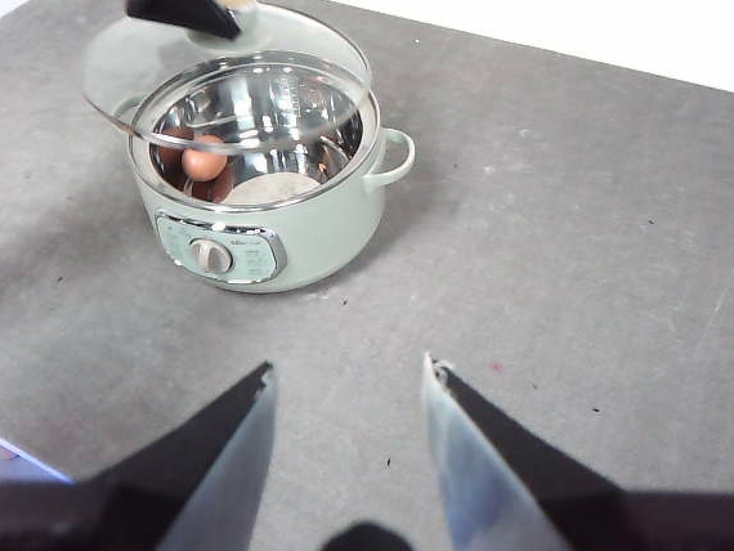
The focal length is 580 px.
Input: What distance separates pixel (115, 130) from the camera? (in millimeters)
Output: I'd say 738 millimeters.
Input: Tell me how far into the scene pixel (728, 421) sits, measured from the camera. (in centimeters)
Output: Somewhere near 49.6 centimeters.
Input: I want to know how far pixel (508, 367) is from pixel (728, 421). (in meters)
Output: Looks like 0.183 meters.
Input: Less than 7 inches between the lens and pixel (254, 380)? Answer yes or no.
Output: Yes
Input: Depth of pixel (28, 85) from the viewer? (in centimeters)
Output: Estimated at 79.9 centimeters.
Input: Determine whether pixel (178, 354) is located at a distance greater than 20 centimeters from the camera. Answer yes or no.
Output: Yes
